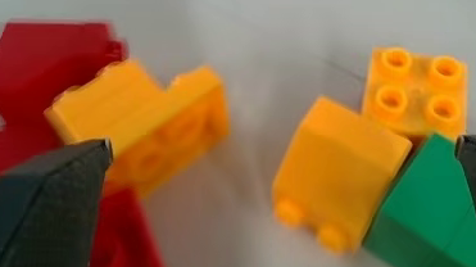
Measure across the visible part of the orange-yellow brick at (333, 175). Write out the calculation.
Actual size ~ 2.7 cm
Endpoints: (286, 150), (380, 200)
Apparent size = sqrt((380 - 286)**2 + (200 - 150)**2) = 106 px
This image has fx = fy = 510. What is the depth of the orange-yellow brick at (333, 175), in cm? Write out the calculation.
Depth = focal length * actual size / apparent size = 510 * 2.7 / 106 = 13.0 cm
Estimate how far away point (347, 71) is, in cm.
18.2
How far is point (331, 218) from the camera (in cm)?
13.4
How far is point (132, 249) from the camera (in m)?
0.118
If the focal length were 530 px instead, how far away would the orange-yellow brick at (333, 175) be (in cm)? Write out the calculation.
Depth = focal length * actual size / apparent size = 530 * 2.7 / 106 = 13.5 cm
